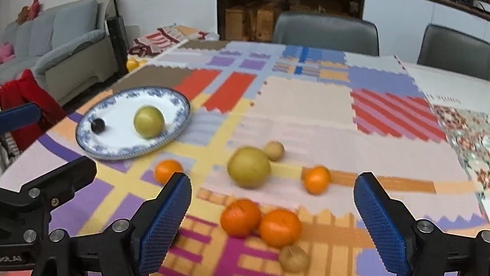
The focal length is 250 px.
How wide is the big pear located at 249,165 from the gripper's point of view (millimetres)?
48 millimetres.
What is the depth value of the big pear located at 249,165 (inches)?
10.6 inches.
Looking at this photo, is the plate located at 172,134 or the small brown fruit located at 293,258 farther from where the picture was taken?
The plate.
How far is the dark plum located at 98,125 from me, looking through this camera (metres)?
0.341 metres.
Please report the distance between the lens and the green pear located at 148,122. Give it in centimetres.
33.1 centimetres.
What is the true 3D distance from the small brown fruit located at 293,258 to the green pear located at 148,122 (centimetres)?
26.8 centimetres.
